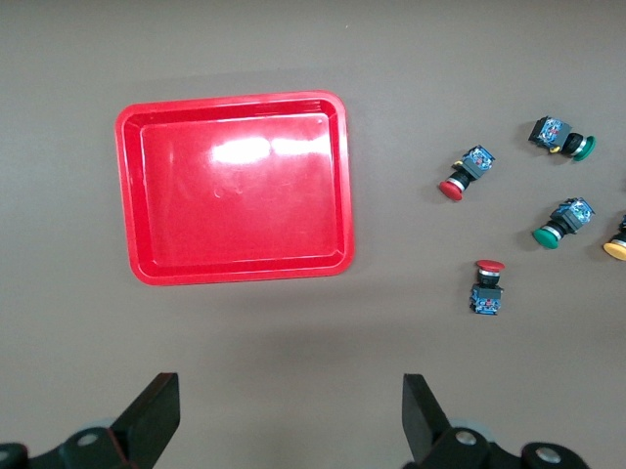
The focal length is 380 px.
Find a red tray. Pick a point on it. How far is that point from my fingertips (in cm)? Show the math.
Where the fingertips would meet: at (292, 381), depth: about 16.4 cm
Red tray: at (236, 183), depth: about 56.9 cm
Forward = object depth - fingertip depth = 56.9 - 16.4 = 40.5 cm
Right of the fingertips: about -10.9 cm
Down from the fingertips: about -14.6 cm
Distance = sqrt(forward^2 + right^2 + down^2) = sqrt(40.5^2 + (-10.9)^2 + (-14.6)^2) = 44.4 cm
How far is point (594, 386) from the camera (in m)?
0.60
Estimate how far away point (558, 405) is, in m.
0.60
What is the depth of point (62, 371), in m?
0.60
